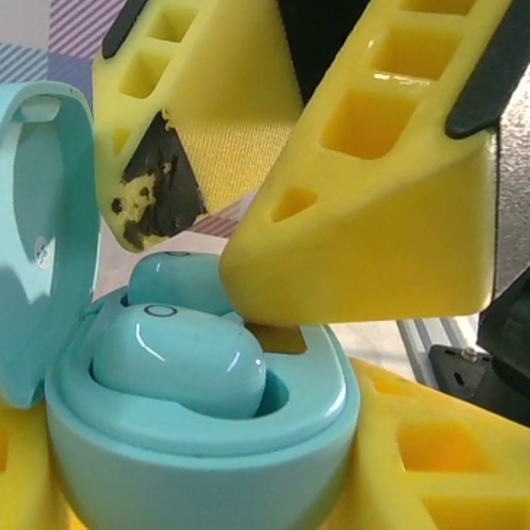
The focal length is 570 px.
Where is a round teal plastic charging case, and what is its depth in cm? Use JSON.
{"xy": [9, 325], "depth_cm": 7.3}
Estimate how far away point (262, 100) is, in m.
0.12
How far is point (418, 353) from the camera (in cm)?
53.0
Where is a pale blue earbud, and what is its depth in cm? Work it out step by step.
Position in the image: (193, 359)
Endpoints: (101, 336), (265, 379)
Span in pixels = sqrt((265 - 101)^2 + (379 - 336)^2) = 170 px
Actual span: about 2.0 cm
Distance = focal length * actual span / span in pixels = 570 * 2.0 / 170 = 6.7 cm
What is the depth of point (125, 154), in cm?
9.7
